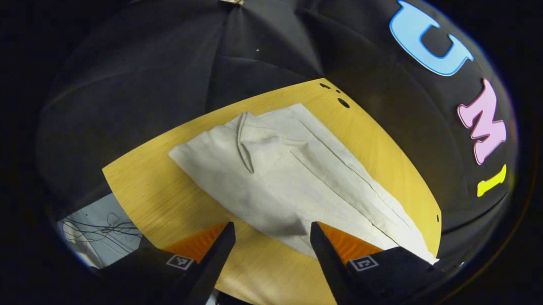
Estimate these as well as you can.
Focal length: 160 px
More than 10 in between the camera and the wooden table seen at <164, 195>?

no

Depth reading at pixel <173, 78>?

approx. 15.5 in

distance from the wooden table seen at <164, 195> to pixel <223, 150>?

approx. 3.8 in

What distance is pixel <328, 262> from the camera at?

approx. 3.1 in

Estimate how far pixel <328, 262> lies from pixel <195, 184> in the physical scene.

approx. 5.9 in

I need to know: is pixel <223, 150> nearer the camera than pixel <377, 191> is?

yes

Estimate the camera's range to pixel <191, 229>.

approx. 5.0 in

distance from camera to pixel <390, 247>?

approx. 7.0 in

